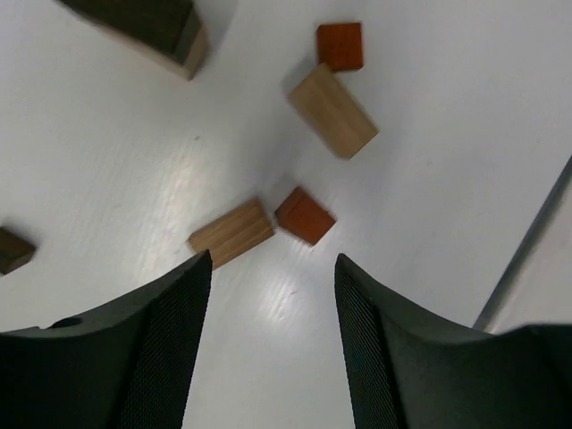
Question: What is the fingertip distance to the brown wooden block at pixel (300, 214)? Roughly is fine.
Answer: 0.10m

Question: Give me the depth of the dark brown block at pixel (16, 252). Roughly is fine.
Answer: 0.24m

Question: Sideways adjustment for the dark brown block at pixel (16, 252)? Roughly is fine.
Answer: left by 0.18m

